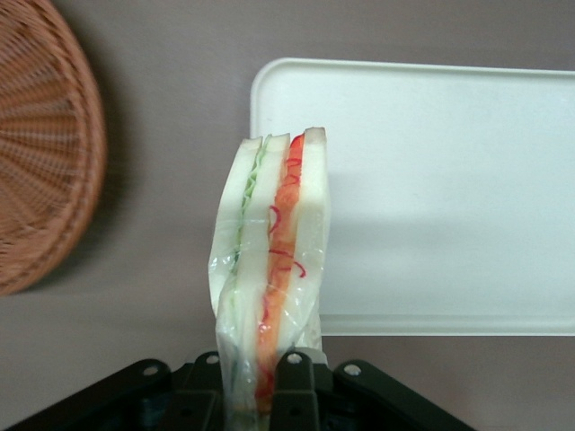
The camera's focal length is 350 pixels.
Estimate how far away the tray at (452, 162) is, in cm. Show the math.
Physical size ~ 26.9 cm
Edges: (412, 65), (412, 334)
Size in pixels = 334 - 65 = 269 px
Depth = focal length * physical size / size in pixels = 350 * 26.9 / 269 = 35.0 cm
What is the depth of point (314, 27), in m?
0.311
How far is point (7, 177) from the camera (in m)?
0.311
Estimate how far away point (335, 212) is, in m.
0.342
